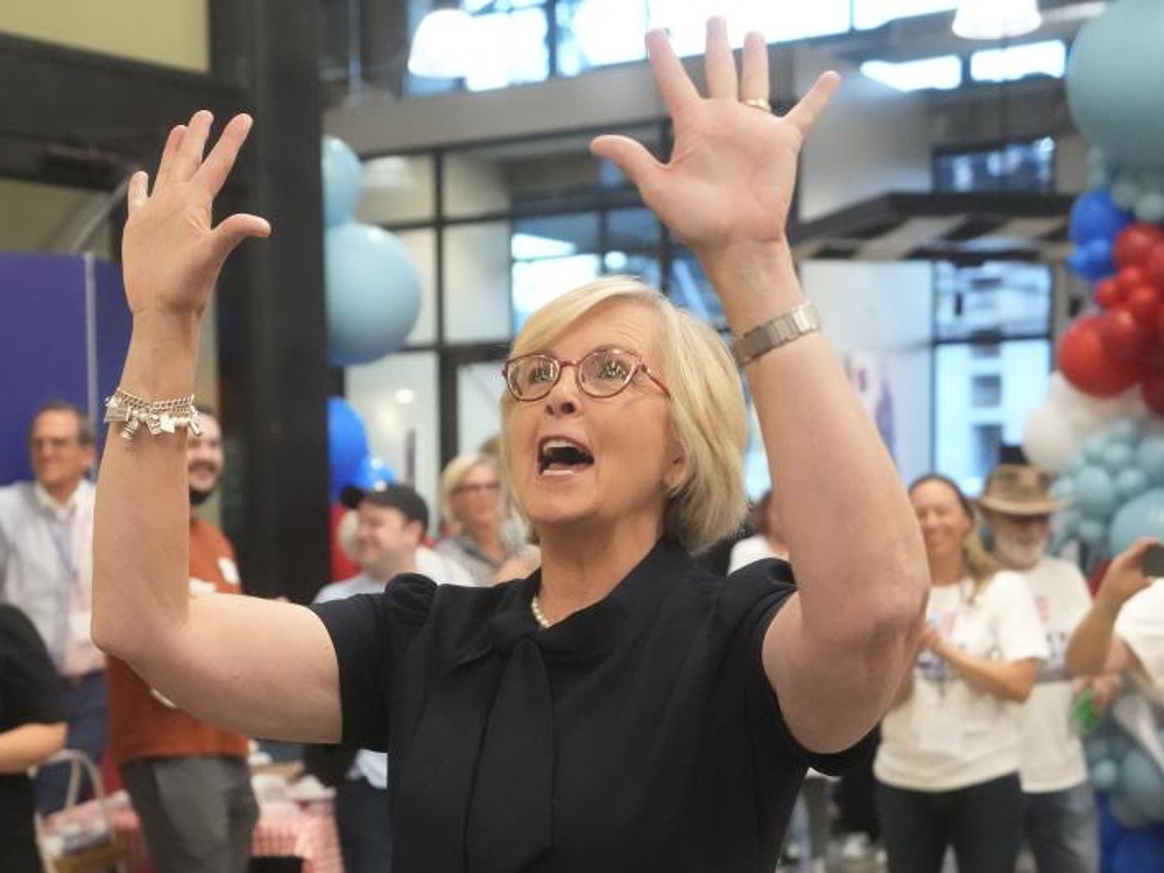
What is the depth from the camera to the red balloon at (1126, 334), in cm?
496.5
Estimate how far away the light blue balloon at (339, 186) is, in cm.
624.2
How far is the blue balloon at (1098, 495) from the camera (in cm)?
502.0
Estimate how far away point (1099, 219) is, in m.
5.246
